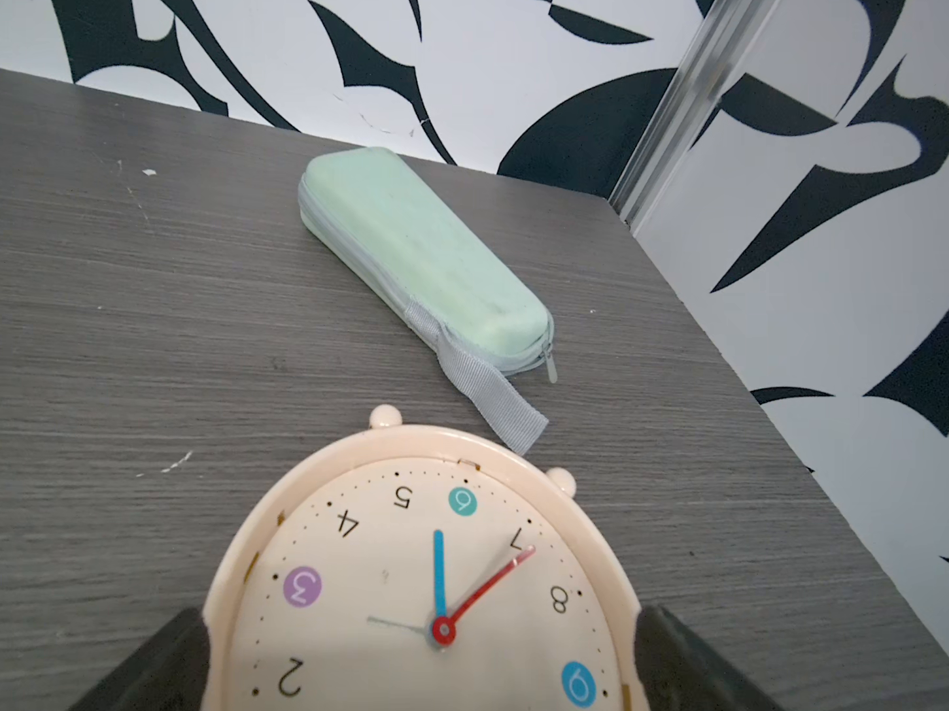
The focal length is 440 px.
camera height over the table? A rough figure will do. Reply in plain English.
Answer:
The camera is 16 cm above the table.
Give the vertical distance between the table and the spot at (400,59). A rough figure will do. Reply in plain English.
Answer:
The spot at (400,59) is 6 cm above the table.
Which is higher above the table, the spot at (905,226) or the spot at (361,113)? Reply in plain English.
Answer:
Of the spot at (905,226) and the spot at (361,113), the spot at (905,226) is higher.
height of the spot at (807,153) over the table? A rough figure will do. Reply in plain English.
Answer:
The spot at (807,153) is 11 cm above the table.
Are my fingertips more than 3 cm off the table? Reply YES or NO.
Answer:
YES.
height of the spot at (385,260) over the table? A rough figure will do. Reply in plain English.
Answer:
The spot at (385,260) is 3 cm above the table.
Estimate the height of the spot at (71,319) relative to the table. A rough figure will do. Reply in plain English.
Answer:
Measured up from the table, the spot at (71,319) is at 0 cm.
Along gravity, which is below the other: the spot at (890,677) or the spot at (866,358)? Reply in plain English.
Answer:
The one that's lower is the spot at (890,677).
